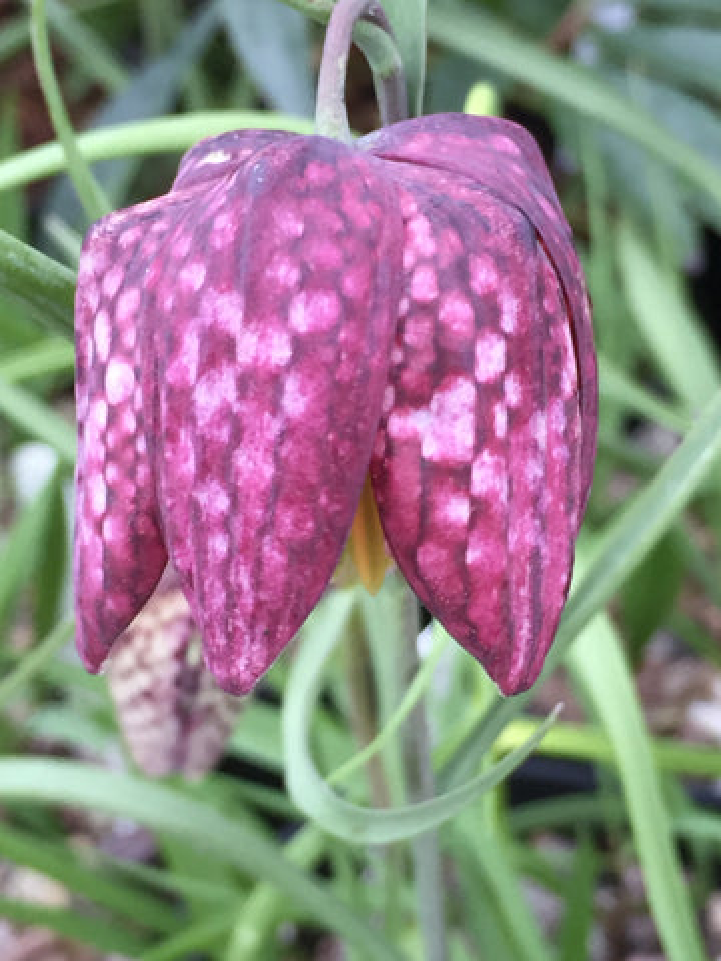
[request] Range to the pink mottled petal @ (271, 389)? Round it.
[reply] About 13 cm.
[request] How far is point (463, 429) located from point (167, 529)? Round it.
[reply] It comes to 2 cm.
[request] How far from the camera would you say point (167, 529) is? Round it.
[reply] 13 cm, roughly.
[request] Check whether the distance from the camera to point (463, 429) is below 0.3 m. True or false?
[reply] true
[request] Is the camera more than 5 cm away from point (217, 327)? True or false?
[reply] true
